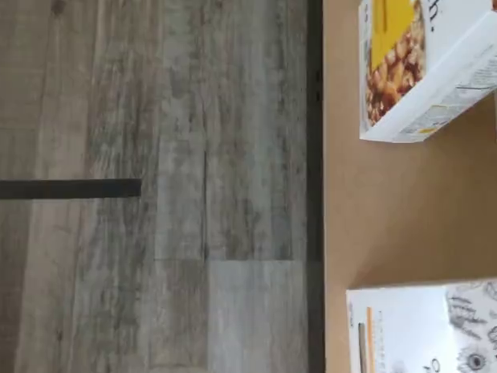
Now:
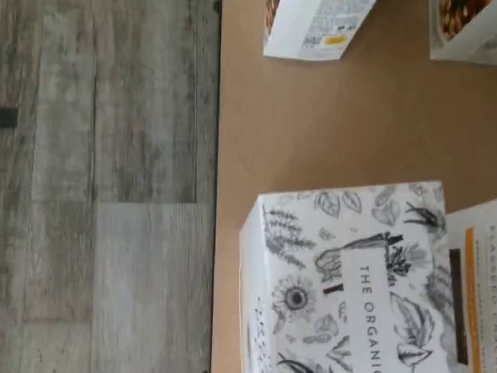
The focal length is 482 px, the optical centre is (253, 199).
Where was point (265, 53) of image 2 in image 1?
[361, 137]
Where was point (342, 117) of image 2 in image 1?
[428, 191]
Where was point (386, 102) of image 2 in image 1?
[464, 178]
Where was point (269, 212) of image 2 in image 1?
[451, 298]
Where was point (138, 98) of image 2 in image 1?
[241, 169]
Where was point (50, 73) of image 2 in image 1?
[168, 149]
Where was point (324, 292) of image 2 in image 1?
[496, 356]
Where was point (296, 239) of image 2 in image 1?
[473, 318]
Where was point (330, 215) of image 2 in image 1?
[495, 300]
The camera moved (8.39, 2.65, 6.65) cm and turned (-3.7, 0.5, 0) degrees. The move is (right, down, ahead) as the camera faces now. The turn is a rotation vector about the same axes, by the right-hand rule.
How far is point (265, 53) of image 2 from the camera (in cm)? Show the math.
Same point in image 1: (361, 137)
Lens distortion: small
Corrected for the turn = (361, 137) rotated by (3.7, -0.5, 0) degrees = (358, 105)
Disparity in x = 358 - 265 = 93 px
Pixels from centre = 358 - 253 = 105 px
Depth = (focal length × move right - pixels from centre × move ahead) / disparity = (482 × 8.39 - 105 × 6.65) / 93 = (4043.98 - 698.25) / 93 = 3345.73 / 93 = 36.0 cm
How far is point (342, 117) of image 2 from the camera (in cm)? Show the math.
Same point in image 1: (428, 191)
Lens distortion: small
Corrected for the turn = (428, 191) rotated by (3.7, -0.5, 0) degrees = (424, 160)
Disparity in x = 424 - 342 = 82 px
Pixels from centre = 424 - 253 = 171 px
Depth = (focal length × move right - pixels from centre × move ahead) / disparity = (482 × 8.39 - 171 × 6.65) / 82 = (4043.98 - 1137.15) / 82 = 2906.83 / 82 = 35.4 cm
